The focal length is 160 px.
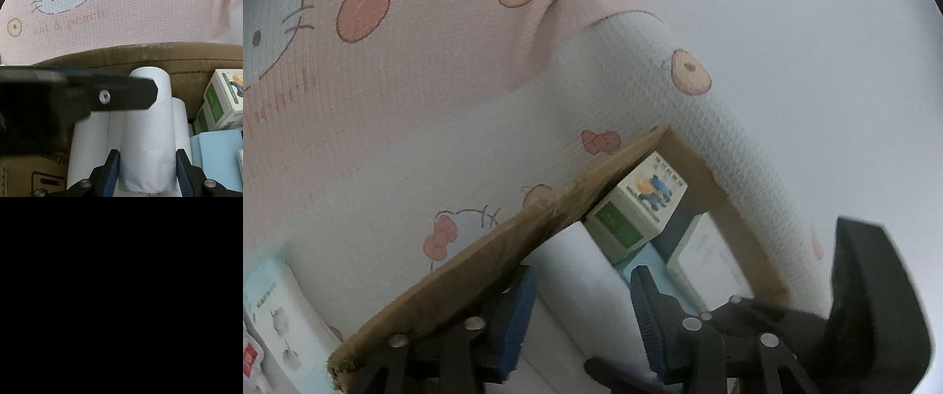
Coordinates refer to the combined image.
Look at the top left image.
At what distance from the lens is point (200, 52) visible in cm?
14.6

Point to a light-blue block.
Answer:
(219, 159)

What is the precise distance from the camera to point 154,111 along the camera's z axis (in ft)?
0.390

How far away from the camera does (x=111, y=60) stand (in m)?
0.160

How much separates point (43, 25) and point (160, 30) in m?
0.343

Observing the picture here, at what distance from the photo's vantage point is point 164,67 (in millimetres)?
163

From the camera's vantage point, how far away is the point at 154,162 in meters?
0.099

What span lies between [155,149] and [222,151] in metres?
0.082

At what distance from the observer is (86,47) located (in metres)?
0.487

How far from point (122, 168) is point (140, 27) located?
13.82 inches

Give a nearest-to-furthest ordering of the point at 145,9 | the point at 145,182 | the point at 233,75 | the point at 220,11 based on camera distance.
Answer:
the point at 145,182 < the point at 233,75 < the point at 220,11 < the point at 145,9

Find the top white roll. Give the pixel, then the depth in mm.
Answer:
[147, 133], 110 mm

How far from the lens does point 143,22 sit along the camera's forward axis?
14.02 inches

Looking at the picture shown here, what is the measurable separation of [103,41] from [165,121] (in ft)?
1.310

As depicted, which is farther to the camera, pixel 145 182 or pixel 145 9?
pixel 145 9

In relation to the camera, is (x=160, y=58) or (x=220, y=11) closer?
(x=160, y=58)

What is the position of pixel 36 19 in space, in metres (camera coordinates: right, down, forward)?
(-0.267, -0.241, 0.386)

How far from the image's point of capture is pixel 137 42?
394 mm

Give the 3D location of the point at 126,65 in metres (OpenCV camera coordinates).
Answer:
(0.005, -0.035, 0.164)
